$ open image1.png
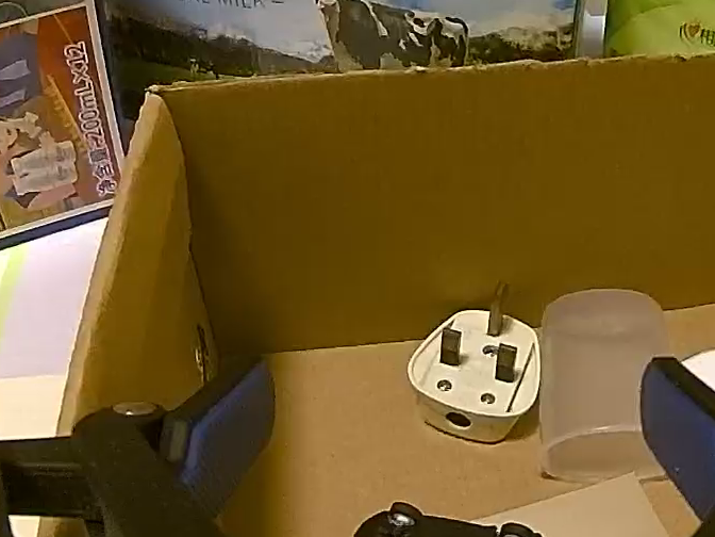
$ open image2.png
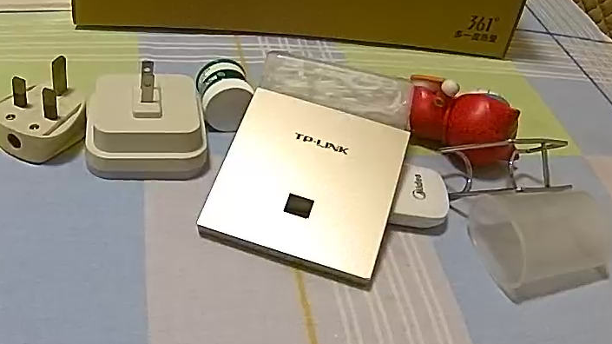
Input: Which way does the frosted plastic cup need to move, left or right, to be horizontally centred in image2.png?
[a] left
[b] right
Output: a
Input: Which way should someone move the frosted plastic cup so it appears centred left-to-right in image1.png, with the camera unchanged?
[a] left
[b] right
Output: a
